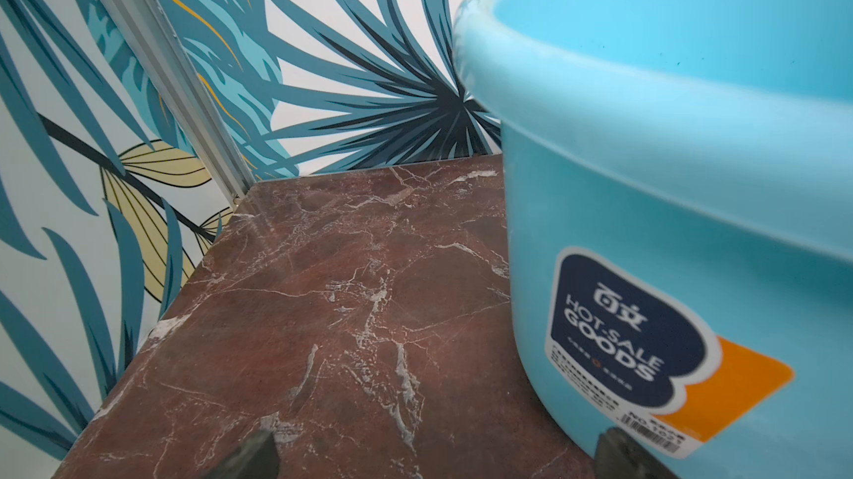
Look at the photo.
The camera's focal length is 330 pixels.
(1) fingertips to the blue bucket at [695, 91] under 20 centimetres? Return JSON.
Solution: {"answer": true}
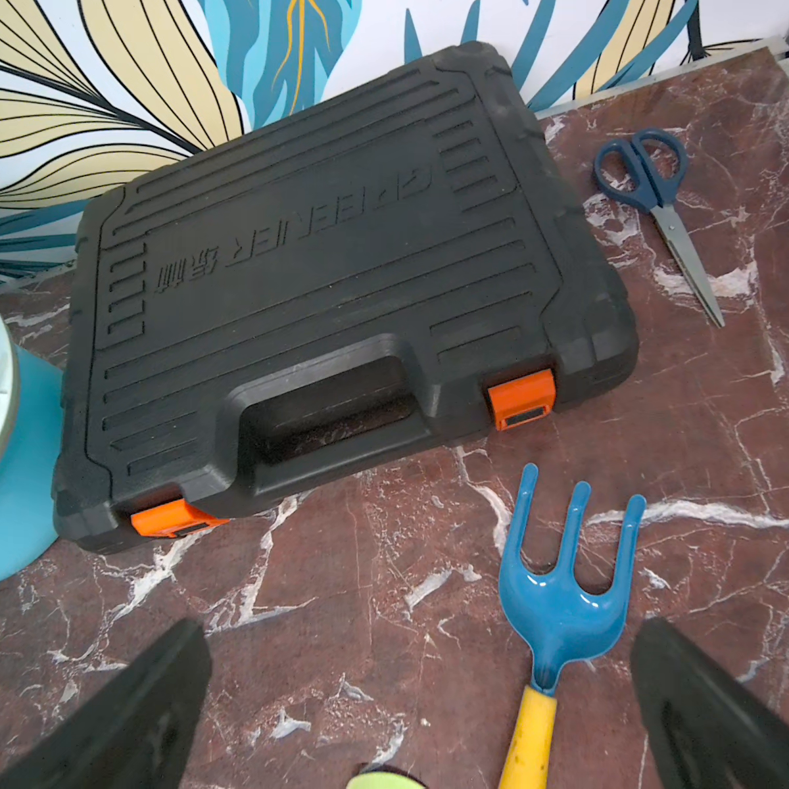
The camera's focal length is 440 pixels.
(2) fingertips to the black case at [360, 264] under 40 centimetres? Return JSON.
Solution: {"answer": true}
